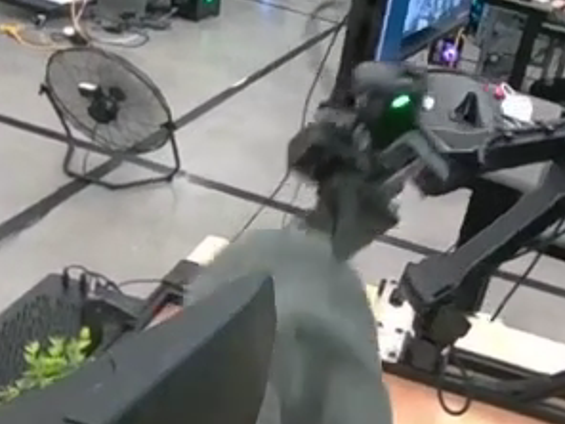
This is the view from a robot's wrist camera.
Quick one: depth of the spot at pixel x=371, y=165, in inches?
approx. 22.3 in

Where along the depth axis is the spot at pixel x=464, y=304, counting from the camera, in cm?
approx. 78.3 cm

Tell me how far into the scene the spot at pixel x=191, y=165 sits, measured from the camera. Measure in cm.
approx. 306.9 cm

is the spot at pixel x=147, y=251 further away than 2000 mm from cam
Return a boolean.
true

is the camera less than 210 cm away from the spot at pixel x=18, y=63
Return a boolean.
false

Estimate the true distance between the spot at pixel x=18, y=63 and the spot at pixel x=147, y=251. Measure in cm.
approx. 195.4 cm

